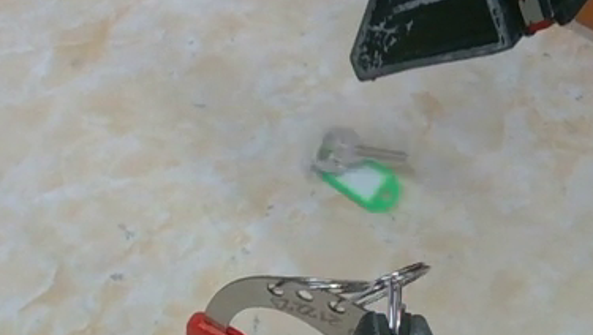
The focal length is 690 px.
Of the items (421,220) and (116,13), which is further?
(116,13)

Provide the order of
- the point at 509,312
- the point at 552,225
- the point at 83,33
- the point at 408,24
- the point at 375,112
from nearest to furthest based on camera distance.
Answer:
the point at 408,24 → the point at 509,312 → the point at 552,225 → the point at 375,112 → the point at 83,33

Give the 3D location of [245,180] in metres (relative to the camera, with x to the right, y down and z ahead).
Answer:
(-0.024, 0.008, 0.354)

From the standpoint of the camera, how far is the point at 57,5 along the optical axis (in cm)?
46.6

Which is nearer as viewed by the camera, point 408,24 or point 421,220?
point 408,24

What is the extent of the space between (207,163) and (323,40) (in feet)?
0.386

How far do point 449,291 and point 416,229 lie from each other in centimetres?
3.8

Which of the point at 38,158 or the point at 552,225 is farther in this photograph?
the point at 38,158

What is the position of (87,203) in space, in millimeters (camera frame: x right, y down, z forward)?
(-100, 18, 350)

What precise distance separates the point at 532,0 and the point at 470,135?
0.478 feet

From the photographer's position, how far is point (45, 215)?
0.347 meters

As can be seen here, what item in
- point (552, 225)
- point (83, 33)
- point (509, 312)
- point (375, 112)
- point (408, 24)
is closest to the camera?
point (408, 24)

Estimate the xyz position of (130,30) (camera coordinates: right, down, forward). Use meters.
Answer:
(-0.098, -0.081, 0.444)

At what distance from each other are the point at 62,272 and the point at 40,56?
0.161m

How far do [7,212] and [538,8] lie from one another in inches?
10.30

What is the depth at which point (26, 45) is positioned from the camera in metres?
0.439

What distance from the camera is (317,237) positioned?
0.326 metres

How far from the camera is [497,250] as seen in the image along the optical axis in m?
0.313

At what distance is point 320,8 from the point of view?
1.483 feet

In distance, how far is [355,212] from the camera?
1.100ft

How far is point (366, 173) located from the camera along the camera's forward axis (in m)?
0.353

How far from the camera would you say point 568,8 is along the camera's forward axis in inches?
9.03
